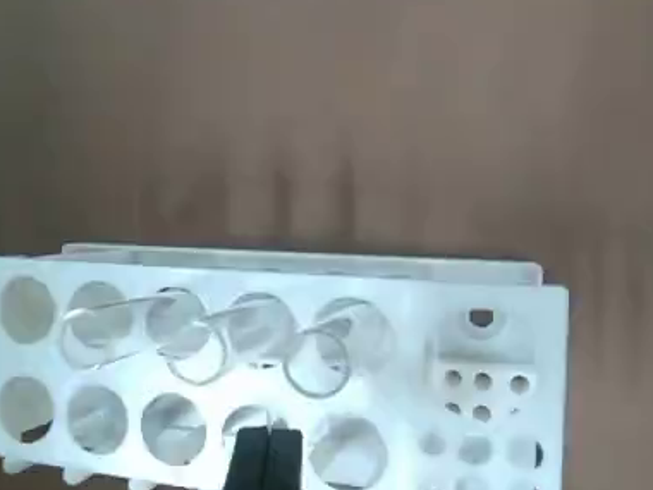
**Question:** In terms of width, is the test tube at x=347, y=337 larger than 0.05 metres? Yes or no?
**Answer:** No.

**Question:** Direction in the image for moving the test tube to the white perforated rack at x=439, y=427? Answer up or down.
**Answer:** Down.

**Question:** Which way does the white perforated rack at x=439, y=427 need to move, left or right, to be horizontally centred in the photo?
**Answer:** Left.

